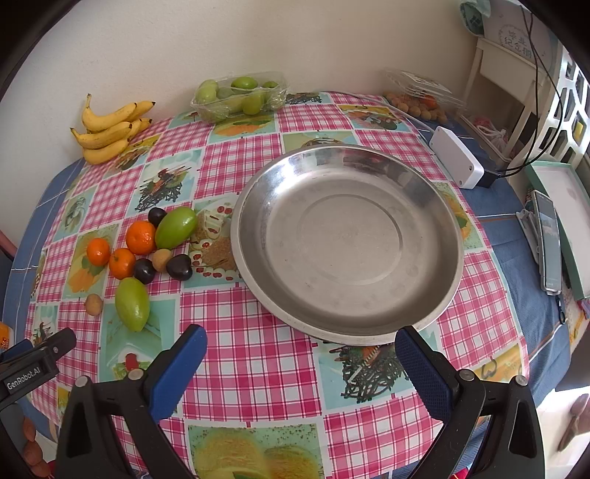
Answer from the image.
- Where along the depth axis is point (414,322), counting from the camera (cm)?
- ~15.8 cm
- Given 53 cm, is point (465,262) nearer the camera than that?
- Yes
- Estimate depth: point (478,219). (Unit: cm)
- ~24.5 cm
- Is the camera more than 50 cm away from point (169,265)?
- No
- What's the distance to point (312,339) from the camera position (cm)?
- ~18.5 cm
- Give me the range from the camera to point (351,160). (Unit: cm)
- ~26.4 cm
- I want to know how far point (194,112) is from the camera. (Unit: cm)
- ~40.0 cm
